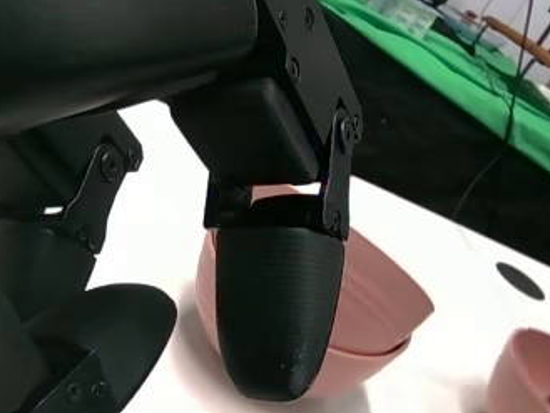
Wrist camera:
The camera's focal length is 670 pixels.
Checking: how far is pixel (390, 338) from my camera right now? Roughly is fine.

33 cm

For this image, is the camera closer to pixel (47, 285) or not, when compared with pixel (472, 316)? Answer yes or no.

yes

What's the distance from my viewpoint to pixel (162, 398)? Roughly is fine.

29 cm

I'm wondering how far pixel (390, 338) is from pixel (47, 285). Roughly is fine.

23 cm

quick q: pixel (437, 368) farther from cam than pixel (395, 132)? Answer yes or no.

no

